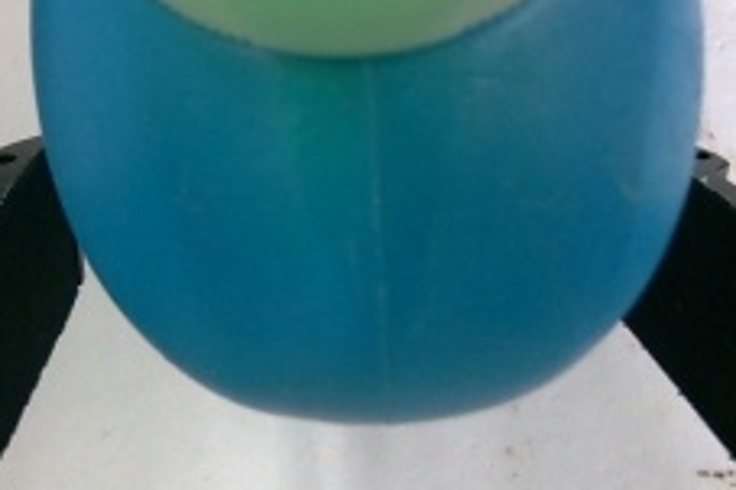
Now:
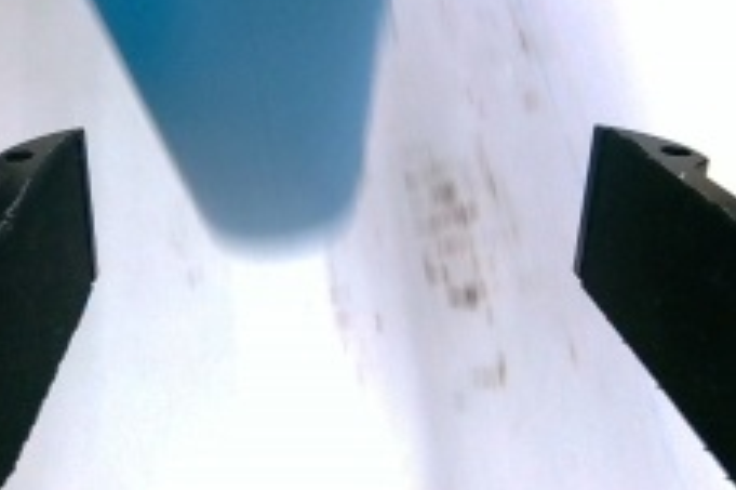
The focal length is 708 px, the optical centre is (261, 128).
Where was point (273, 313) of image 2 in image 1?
hidden
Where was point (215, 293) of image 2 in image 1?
hidden
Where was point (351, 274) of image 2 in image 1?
hidden
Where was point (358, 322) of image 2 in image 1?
hidden
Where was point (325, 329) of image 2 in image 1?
hidden
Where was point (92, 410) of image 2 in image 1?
[83, 482]
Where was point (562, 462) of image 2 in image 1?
out of view
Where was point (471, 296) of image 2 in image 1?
hidden
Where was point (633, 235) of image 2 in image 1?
on the gripper
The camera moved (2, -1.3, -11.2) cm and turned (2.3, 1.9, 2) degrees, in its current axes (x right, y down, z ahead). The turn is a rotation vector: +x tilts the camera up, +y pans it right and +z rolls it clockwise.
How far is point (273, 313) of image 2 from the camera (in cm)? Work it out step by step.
Same point in image 1: hidden, so can't triangulate
Depth by eye: about 30.7 cm
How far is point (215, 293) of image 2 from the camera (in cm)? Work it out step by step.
Same point in image 1: hidden, so can't triangulate
Depth by eye: about 31.3 cm
